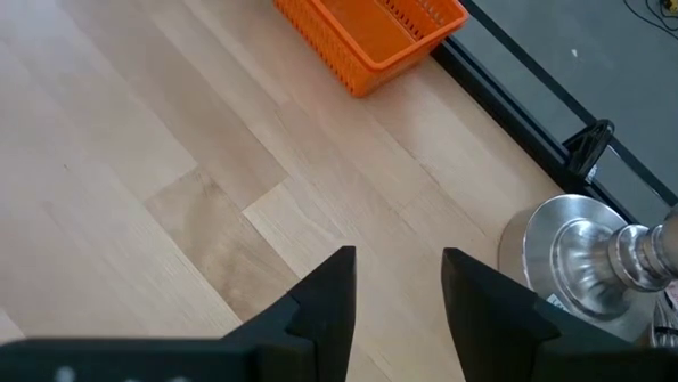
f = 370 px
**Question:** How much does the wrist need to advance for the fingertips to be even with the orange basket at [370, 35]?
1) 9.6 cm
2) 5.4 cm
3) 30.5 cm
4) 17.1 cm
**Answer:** 3)

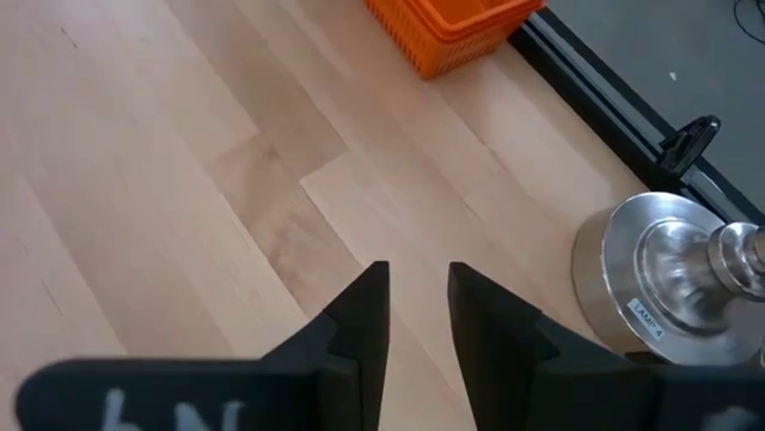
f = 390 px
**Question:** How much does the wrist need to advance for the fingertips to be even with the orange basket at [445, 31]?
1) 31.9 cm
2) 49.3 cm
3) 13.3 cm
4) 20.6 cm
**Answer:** 4)

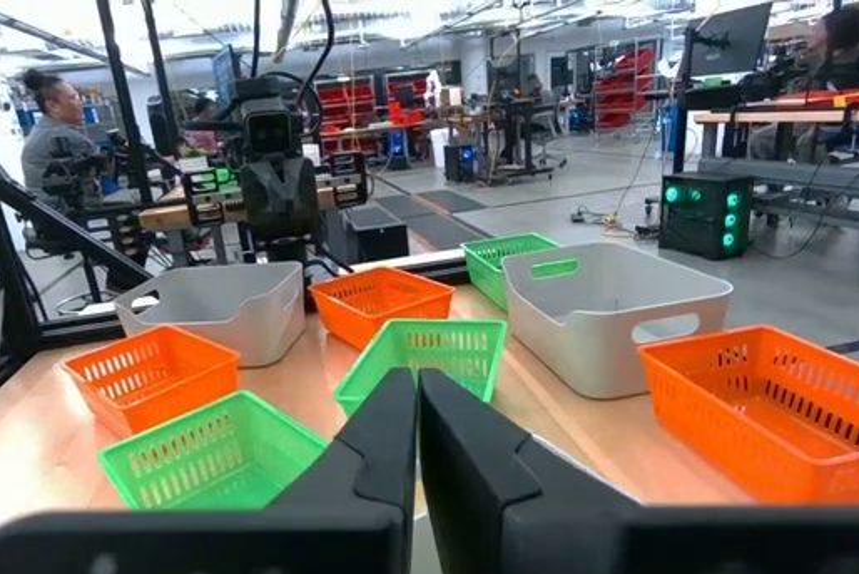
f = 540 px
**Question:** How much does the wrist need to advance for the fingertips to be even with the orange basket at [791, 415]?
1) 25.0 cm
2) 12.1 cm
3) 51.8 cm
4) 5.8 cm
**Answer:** 1)

